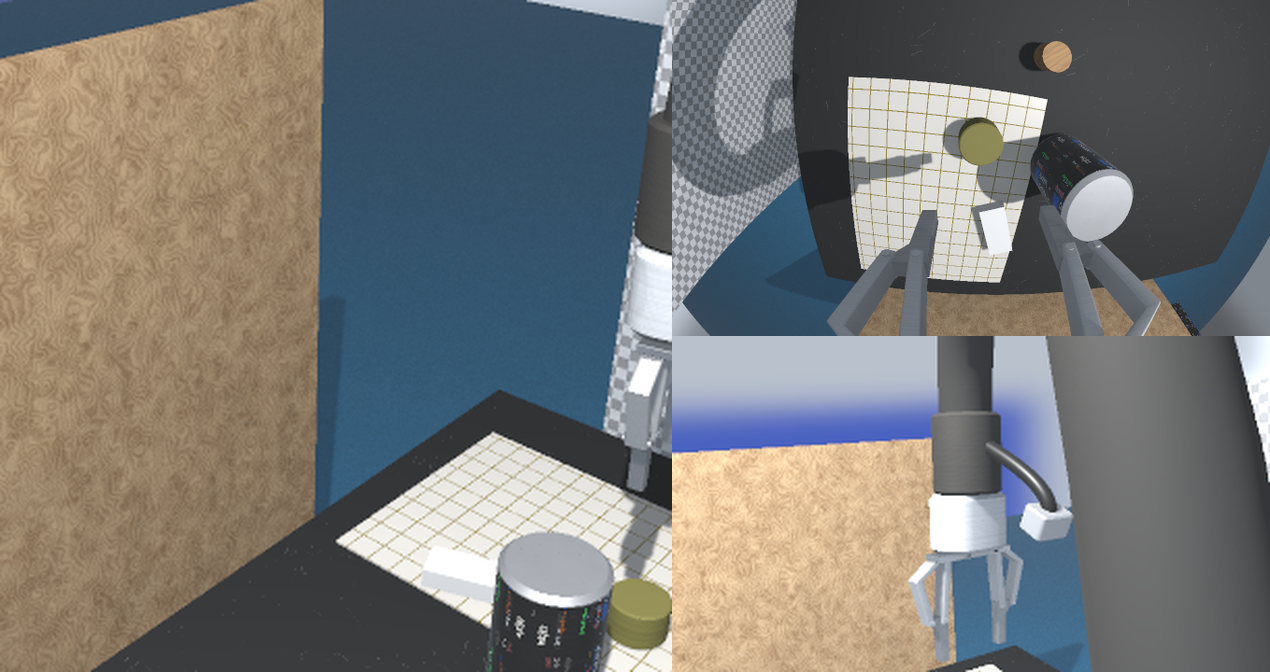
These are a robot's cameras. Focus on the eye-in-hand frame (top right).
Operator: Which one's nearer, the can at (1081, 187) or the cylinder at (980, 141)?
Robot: the can
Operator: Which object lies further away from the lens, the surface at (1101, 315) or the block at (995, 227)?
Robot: the surface at (1101, 315)
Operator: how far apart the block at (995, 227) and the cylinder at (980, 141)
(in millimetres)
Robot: 119 millimetres
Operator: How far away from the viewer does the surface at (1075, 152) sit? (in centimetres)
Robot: 22 centimetres
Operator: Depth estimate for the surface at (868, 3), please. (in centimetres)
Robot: 21 centimetres
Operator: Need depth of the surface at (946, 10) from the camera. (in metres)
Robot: 0.22 metres
